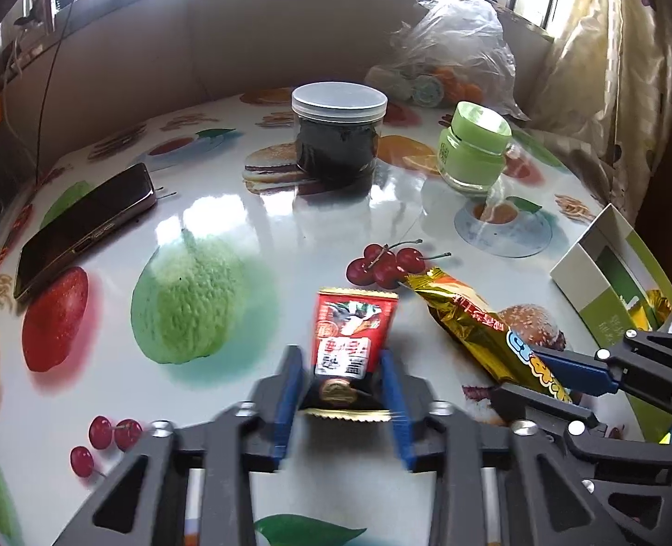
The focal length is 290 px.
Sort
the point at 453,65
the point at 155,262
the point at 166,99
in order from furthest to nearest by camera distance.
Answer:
the point at 166,99
the point at 453,65
the point at 155,262

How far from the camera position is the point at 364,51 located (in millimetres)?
352

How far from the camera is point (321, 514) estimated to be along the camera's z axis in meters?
0.09

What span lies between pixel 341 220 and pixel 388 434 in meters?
0.13

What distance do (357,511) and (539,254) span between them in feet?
0.68

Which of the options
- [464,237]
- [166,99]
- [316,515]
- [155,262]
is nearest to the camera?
[316,515]

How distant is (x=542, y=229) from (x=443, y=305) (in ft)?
0.51

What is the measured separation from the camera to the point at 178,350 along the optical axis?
0.404 feet

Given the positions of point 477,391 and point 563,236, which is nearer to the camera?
point 477,391

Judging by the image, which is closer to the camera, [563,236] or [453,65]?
[563,236]

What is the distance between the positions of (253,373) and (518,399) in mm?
121

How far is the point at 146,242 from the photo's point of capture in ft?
0.53

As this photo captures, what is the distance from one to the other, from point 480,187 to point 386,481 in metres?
0.22

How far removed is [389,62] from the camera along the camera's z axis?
30.0cm

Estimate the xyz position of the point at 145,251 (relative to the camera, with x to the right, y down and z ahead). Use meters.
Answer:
(-0.125, -0.015, 0.157)

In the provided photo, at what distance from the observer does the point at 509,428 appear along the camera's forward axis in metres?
0.07

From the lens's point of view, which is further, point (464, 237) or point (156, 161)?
point (156, 161)

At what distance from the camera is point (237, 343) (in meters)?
0.13

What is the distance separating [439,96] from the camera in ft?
1.05

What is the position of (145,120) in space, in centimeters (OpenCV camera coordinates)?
(-28.0, -22.8, 30.6)

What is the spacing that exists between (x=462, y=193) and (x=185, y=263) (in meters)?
0.21

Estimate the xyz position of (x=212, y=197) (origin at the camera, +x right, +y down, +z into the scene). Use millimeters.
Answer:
(-90, -56, 190)

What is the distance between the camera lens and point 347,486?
94mm
